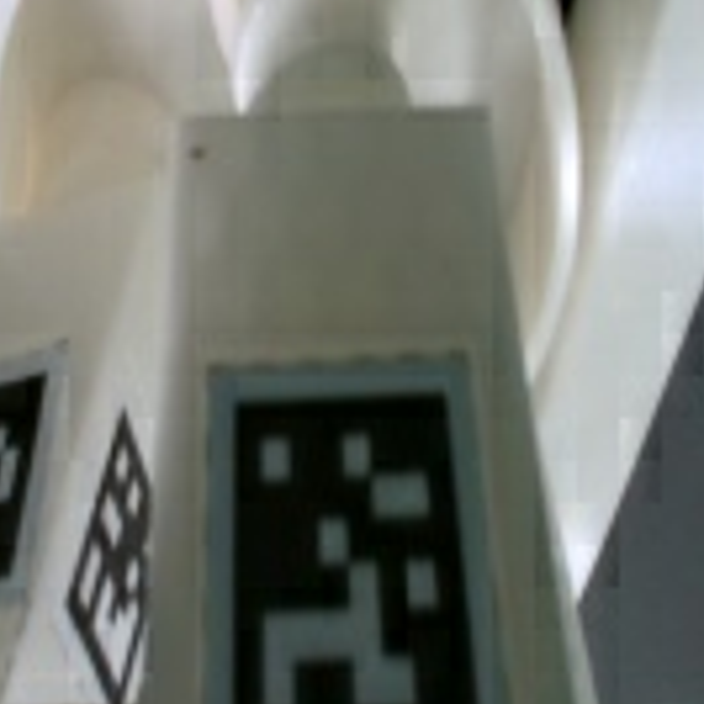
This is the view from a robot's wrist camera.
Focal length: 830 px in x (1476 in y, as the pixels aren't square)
| depth of the point at (685, 542) | 9.5 in |
| closer to viewer the point at (34, 150) vs the point at (87, 600) | the point at (87, 600) |
| nearer item, the point at (119, 505) vs the point at (166, 108) | the point at (119, 505) |
| the point at (590, 420) rearward offset from the point at (129, 187) | 1.1 in |
| dist the point at (87, 600) to the point at (166, 108) | 2.2 in |
